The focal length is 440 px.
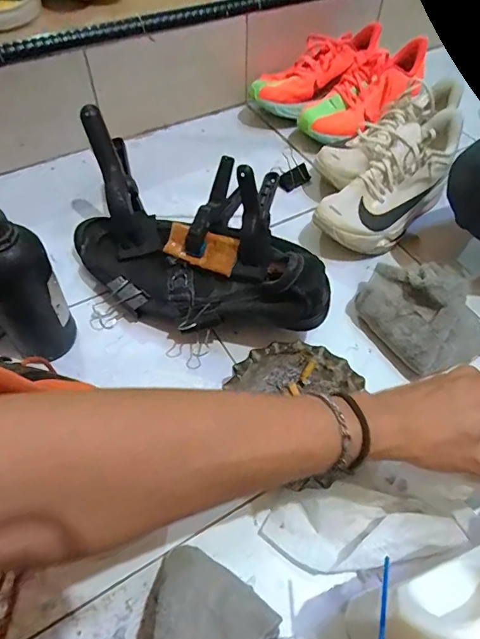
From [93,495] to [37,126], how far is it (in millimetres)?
640

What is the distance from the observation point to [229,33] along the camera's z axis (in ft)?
2.258

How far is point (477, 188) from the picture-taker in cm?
47.1

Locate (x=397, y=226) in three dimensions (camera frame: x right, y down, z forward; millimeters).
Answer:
(210, -124, 577)

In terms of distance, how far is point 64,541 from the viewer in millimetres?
197

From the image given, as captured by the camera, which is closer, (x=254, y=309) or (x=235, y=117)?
(x=254, y=309)

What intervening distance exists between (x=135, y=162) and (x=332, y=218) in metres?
0.308

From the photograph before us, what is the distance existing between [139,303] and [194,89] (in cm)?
42.5

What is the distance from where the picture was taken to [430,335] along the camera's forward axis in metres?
0.464

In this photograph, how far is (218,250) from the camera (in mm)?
495

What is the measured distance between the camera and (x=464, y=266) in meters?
0.602

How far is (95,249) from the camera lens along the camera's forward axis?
52.9 cm

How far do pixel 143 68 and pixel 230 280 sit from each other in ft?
1.275

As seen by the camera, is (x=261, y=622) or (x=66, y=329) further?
(x=66, y=329)

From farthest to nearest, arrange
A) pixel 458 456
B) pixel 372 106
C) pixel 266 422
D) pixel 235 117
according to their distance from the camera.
pixel 235 117, pixel 372 106, pixel 458 456, pixel 266 422

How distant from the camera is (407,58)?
0.740m

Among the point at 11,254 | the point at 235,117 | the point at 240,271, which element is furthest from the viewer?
the point at 235,117

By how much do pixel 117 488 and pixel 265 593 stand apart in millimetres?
242

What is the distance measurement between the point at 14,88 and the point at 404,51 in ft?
2.029

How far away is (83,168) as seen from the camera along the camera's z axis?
0.692m

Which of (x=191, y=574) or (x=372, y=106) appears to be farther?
(x=372, y=106)

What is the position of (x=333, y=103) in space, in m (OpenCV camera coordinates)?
(0.150, -0.347, 0.698)

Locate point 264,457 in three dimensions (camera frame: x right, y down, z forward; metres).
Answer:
(0.013, 0.076, 0.239)
